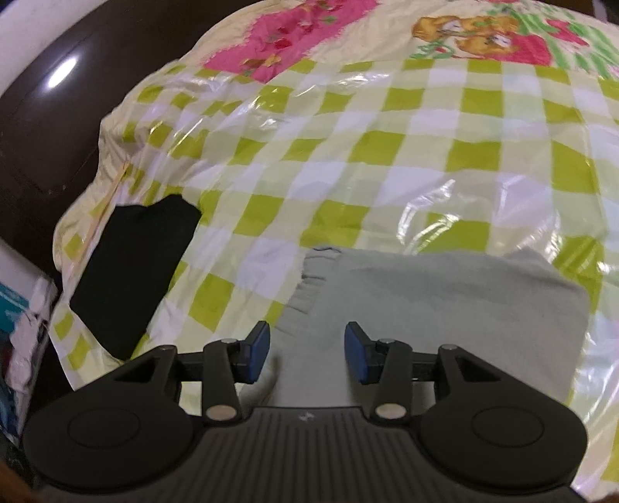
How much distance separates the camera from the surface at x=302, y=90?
It's 41.1 centimetres away.

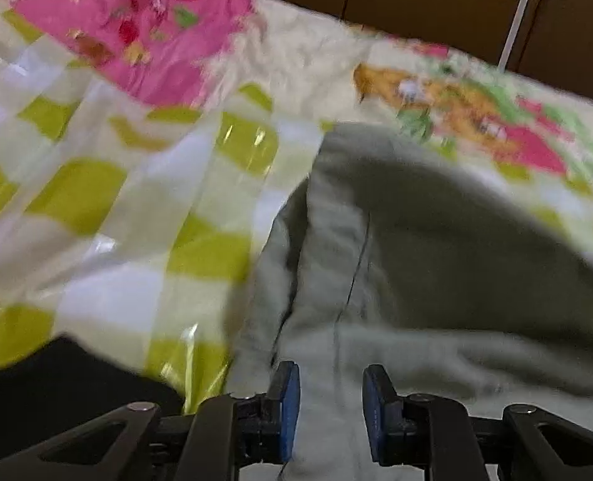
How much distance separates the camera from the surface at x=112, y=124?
It's 34.6 centimetres away.

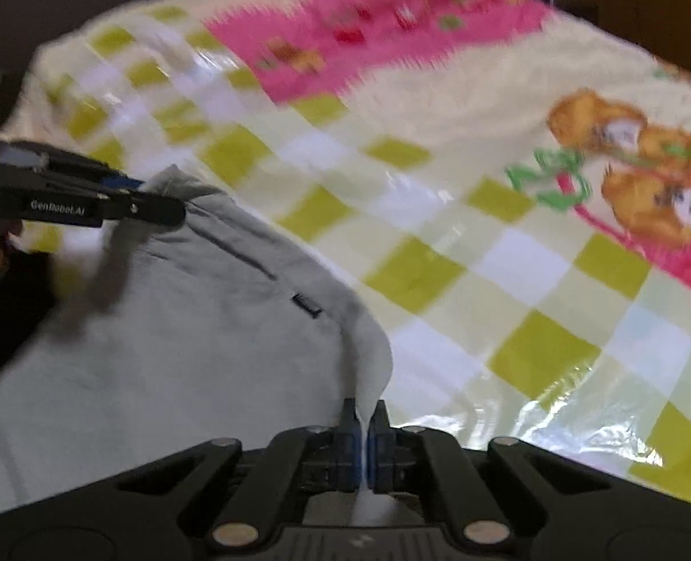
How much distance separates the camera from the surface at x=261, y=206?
It's 38.0 centimetres away.

